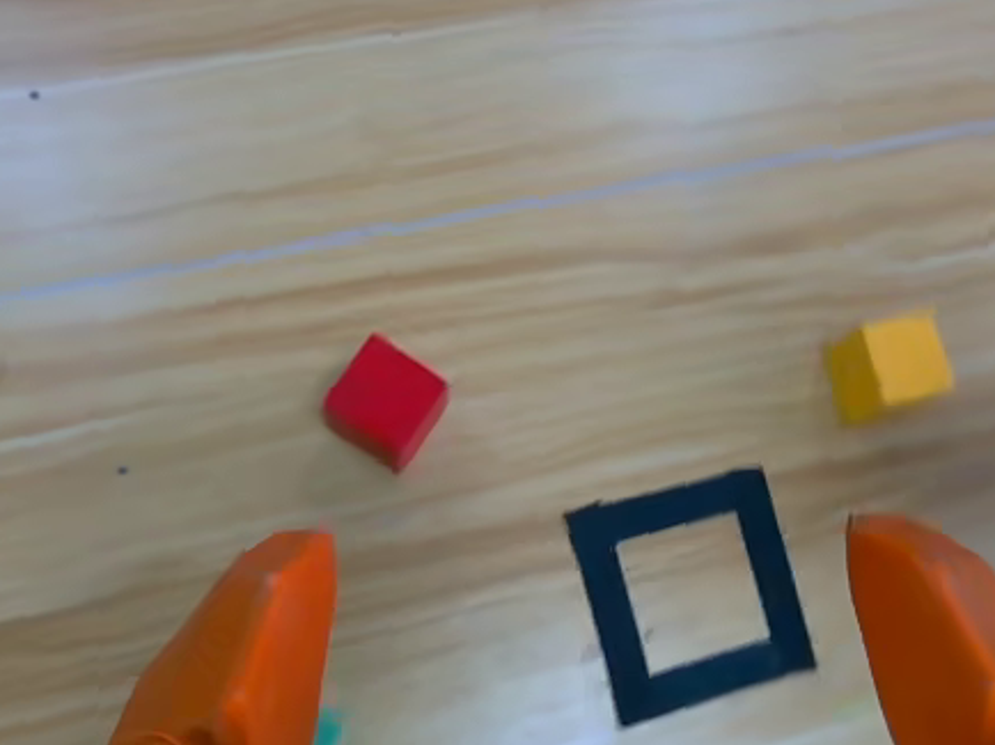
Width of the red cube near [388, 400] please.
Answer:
Best guess: 43 millimeters.
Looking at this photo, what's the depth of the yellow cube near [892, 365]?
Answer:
The depth is 420 millimeters.
